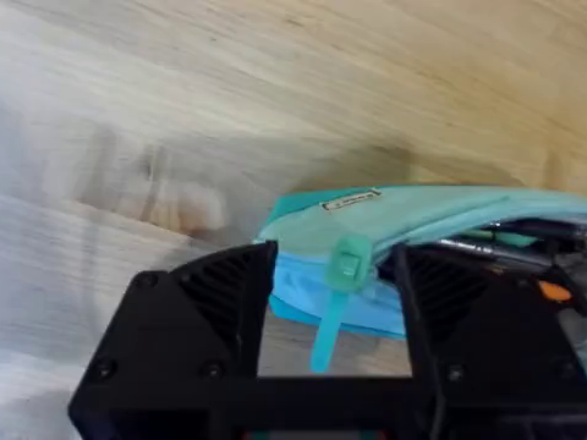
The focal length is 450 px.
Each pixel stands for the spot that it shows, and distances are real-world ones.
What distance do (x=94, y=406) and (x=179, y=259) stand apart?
0.555ft

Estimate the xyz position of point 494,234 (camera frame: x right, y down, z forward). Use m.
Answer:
(0.127, 0.009, 0.273)

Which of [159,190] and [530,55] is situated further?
[530,55]

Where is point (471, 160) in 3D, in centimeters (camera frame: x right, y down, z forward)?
(12.2, -4.1, 29.7)

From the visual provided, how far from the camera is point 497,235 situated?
273 millimetres

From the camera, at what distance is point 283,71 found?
278 mm

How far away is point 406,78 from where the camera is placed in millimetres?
288

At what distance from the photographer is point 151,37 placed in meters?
0.268

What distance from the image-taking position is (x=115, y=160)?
269 mm

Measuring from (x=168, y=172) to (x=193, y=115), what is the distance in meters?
0.038

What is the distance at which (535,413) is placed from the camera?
0.100m

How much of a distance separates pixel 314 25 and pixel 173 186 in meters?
0.133

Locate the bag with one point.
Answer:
(471,263)

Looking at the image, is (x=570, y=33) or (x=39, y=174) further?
(x=570, y=33)

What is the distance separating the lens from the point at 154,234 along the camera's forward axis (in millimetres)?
274

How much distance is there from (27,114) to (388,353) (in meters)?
0.261

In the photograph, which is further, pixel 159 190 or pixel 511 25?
pixel 511 25

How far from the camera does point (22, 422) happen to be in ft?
0.890
